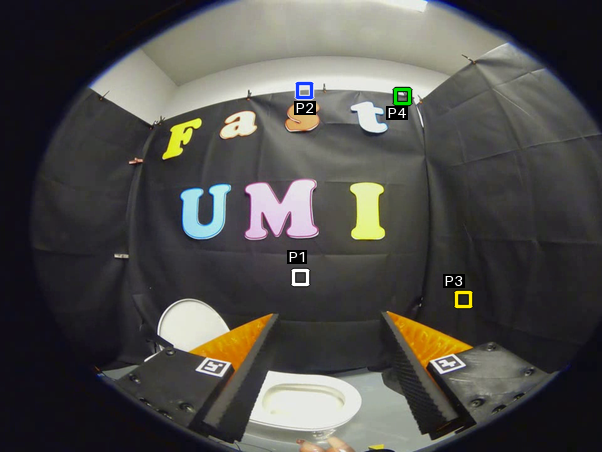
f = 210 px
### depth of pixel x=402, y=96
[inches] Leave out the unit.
39.9

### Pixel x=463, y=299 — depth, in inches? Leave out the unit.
23.5

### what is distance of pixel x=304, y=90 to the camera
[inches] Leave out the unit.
43.3

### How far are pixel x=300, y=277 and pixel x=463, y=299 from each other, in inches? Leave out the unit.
29.3

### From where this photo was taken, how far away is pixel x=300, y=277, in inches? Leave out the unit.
36.3

